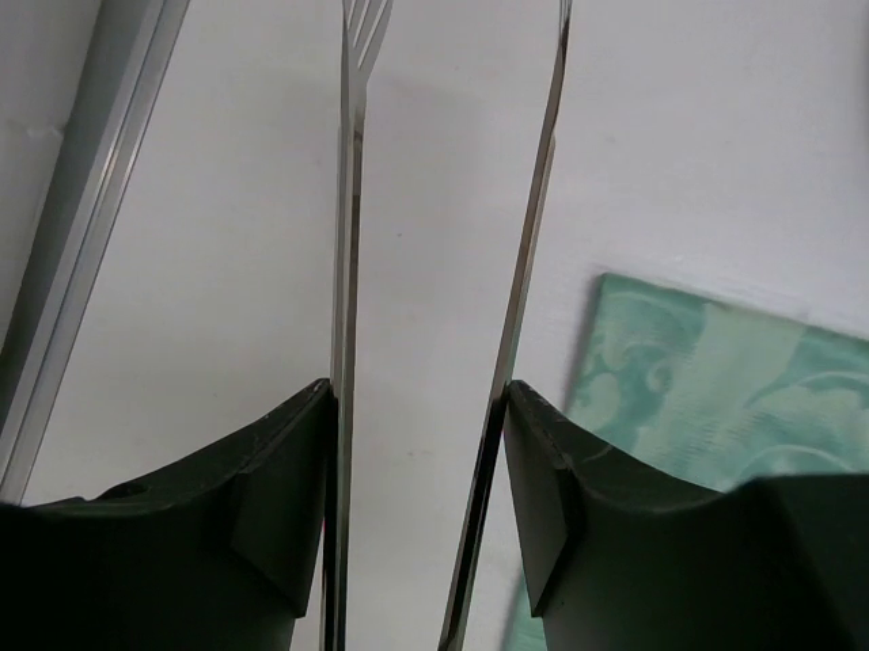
[request] Give a pixel on the placemat, and its distance along the optical axis in metres.
[reply] (706,380), 0.261 metres
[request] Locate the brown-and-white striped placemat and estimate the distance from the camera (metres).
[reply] not in the image
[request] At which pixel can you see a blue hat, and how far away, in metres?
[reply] can't see any blue hat
